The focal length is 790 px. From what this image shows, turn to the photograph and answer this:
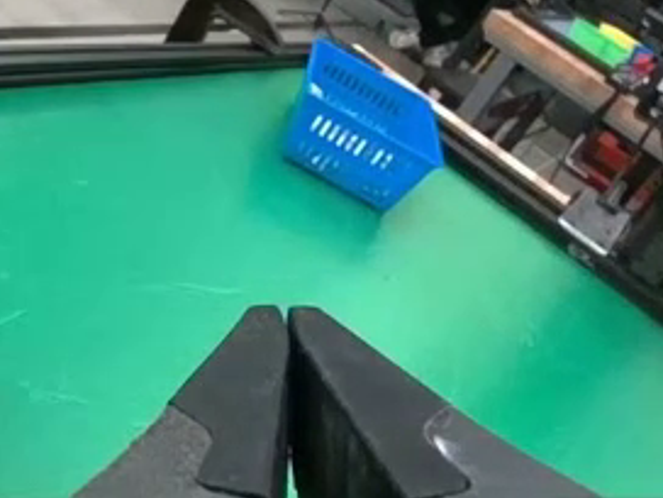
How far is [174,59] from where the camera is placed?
0.612 meters

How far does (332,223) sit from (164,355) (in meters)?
0.230

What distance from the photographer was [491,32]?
7.254ft

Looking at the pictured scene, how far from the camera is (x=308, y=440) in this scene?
8.9 centimetres

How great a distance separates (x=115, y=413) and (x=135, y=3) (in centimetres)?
350.1

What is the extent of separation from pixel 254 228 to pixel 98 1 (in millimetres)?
3130

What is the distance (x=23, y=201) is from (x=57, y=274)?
54mm

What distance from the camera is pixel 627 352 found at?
0.649 m

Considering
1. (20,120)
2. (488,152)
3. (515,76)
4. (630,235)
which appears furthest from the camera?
(515,76)

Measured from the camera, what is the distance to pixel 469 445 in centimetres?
7.0

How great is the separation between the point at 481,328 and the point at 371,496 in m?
0.480

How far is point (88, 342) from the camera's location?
1.053 feet

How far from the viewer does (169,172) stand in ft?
1.580

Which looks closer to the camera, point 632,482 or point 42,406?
point 42,406

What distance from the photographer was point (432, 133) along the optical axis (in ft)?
2.094

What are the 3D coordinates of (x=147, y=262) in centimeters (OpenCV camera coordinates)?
(-9.4, 0.7, 39.2)

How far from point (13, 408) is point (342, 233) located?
30.4 centimetres

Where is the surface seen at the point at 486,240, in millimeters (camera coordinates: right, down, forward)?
(125, -8, 681)

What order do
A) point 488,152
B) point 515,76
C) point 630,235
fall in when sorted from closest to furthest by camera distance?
point 630,235, point 488,152, point 515,76

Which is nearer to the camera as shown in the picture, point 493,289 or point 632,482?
point 632,482

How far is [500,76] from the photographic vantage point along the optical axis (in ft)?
7.729

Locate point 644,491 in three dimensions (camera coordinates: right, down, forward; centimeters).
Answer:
(17.3, 13.6, 48.1)

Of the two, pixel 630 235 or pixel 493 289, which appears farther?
pixel 630 235
